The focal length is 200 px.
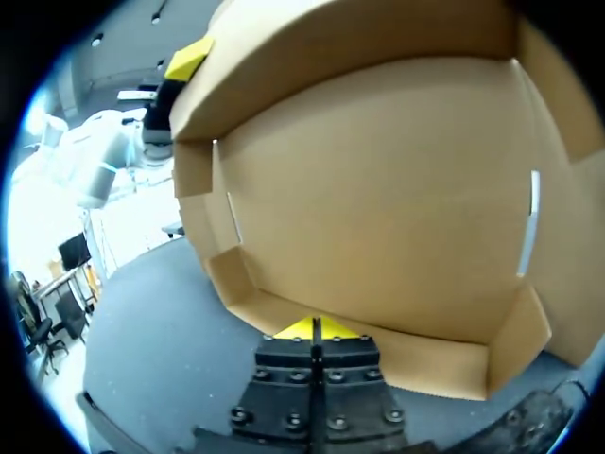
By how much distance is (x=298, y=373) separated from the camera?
0.066m

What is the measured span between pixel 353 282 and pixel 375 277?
15 mm

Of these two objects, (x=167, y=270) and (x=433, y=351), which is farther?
(x=167, y=270)

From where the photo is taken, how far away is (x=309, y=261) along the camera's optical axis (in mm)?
123

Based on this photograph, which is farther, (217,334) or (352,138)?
(217,334)

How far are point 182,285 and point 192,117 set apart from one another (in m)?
0.202

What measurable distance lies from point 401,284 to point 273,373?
0.233 feet

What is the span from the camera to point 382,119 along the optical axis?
6.4 cm

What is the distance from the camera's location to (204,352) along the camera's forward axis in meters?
0.101

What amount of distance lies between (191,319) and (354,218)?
0.511 ft

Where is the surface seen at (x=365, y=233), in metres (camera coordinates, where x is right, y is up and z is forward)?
(0.023, 0.005, 0.091)

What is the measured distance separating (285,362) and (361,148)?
94mm

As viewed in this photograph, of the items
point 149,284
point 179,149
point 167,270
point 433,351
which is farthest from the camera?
point 167,270

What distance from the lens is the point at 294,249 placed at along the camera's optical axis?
0.416 feet

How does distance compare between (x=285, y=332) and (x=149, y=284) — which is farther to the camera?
(x=149, y=284)

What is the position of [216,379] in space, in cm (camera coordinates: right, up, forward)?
(-5.6, -7.6, 8.1)

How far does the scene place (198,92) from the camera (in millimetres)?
69

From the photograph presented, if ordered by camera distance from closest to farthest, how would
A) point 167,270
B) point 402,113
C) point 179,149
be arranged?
point 402,113, point 179,149, point 167,270

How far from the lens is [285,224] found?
0.123 m

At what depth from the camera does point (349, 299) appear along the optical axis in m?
0.115

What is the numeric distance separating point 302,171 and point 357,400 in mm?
104

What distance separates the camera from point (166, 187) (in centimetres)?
209.2

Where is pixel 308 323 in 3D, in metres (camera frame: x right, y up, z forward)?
(-0.004, -0.044, 0.101)
